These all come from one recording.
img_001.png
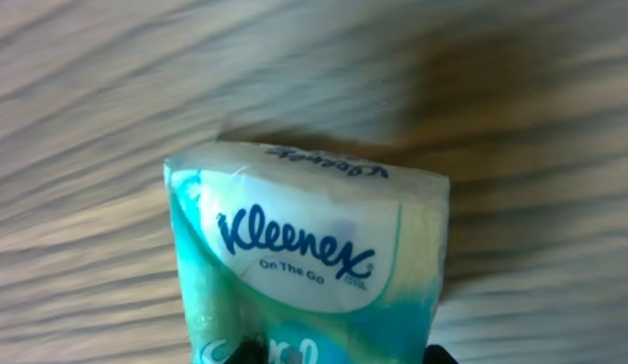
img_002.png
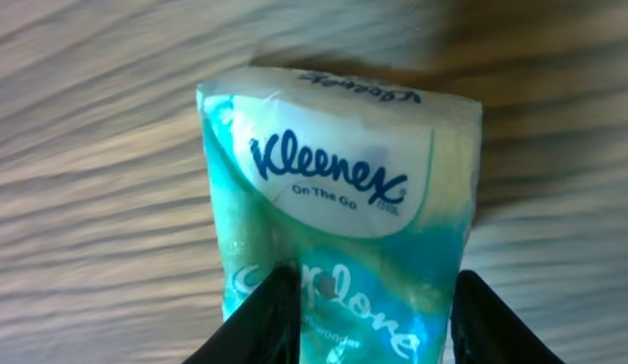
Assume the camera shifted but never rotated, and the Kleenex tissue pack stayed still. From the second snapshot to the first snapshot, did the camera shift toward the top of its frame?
yes

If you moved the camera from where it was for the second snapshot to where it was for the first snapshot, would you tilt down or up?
up

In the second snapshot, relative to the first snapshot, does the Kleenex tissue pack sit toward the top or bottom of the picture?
top

